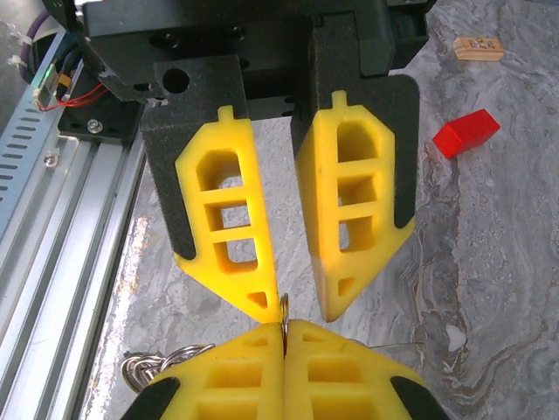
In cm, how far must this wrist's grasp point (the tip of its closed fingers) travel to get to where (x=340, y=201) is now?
4.4

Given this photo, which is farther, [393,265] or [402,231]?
[393,265]

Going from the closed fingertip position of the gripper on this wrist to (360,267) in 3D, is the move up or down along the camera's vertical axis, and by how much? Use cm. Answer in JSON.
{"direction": "up", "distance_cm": 1.9}

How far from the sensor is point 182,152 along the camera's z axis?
0.08m

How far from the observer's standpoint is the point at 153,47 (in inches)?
3.24

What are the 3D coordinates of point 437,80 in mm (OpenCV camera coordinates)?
(200, -167, 434)

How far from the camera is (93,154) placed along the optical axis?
1.075ft

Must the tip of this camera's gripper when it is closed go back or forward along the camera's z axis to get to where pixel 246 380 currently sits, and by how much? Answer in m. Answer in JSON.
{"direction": "back", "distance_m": 0.021}

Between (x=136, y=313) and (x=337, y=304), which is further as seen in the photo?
(x=136, y=313)

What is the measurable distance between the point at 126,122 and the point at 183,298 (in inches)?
7.25

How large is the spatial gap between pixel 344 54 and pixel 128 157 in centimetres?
29.7

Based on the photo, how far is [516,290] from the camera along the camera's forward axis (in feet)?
1.05

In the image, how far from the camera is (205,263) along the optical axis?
3.58 inches

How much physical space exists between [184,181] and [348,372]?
0.06m

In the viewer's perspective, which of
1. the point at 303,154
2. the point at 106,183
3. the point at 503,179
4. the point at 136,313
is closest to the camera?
the point at 303,154

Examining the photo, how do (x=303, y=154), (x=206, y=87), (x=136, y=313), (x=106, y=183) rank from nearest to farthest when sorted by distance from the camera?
(x=206, y=87), (x=303, y=154), (x=136, y=313), (x=106, y=183)

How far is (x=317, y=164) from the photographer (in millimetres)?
89

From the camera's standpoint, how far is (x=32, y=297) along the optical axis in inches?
10.39

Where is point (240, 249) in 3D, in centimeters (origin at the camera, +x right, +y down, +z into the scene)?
(-3.4, 3.3, 29.1)

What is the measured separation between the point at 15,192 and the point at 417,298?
0.37 meters

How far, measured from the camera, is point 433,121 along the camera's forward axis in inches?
15.81

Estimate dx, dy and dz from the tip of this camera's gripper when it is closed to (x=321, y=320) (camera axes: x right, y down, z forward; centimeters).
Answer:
(3.3, 5.7, 19.2)

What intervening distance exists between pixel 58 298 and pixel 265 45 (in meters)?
0.27

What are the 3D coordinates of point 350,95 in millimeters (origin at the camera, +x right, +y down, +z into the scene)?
(17, -28, 84)

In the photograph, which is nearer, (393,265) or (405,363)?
(405,363)

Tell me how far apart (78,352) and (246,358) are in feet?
0.80

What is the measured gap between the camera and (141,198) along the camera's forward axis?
1.022ft
